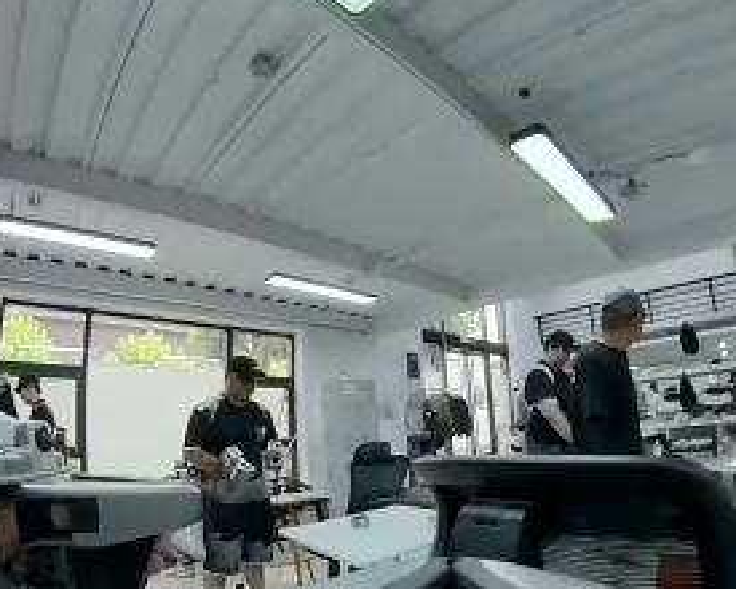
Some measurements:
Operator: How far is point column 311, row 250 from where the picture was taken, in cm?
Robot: 377.8 centimetres
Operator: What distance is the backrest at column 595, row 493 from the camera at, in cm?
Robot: 22.9 centimetres
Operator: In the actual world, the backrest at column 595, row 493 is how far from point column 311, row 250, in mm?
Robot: 3651 millimetres
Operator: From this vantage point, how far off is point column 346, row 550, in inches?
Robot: 50.7 inches
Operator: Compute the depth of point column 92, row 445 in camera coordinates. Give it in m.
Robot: 4.019 metres
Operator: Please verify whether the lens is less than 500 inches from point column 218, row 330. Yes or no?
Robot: yes
